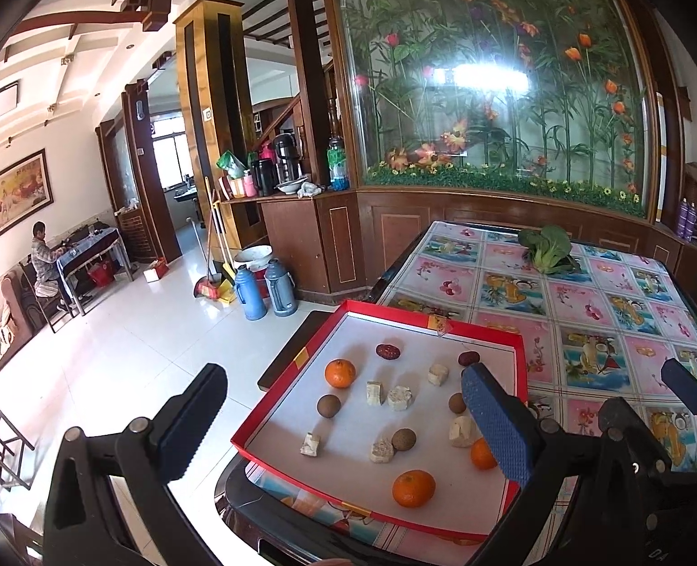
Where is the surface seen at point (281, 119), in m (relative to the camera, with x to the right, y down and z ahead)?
(-0.469, -1.169, 1.698)

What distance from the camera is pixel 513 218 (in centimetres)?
119.0

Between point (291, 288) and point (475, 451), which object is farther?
point (291, 288)

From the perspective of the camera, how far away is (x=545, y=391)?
0.841 feet

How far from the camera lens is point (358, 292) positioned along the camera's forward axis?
1.803 metres

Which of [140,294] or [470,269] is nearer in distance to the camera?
[470,269]

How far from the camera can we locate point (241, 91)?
5.487 feet

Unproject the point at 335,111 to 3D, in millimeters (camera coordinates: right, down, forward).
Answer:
(-77, -1054, 1474)

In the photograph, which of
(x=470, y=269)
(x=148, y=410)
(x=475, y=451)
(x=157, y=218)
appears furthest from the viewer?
(x=157, y=218)

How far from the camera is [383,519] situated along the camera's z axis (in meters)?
0.160

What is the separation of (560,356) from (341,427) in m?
0.307

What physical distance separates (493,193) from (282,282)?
1297 mm

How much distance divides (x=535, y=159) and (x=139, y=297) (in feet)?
11.204

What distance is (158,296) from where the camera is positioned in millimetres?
2229

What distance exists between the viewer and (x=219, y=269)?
2183 millimetres

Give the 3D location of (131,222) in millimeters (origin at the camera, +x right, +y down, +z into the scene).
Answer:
(-3063, -874, 2982)

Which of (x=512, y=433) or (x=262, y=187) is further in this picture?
(x=262, y=187)

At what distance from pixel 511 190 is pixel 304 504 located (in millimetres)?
1472

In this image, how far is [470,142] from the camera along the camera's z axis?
118.2cm

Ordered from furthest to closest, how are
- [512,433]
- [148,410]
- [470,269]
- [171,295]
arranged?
1. [171,295]
2. [148,410]
3. [470,269]
4. [512,433]

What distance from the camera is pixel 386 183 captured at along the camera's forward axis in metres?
1.459

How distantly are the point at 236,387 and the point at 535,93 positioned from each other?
6.956 ft

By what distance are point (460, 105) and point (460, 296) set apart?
3.865 feet
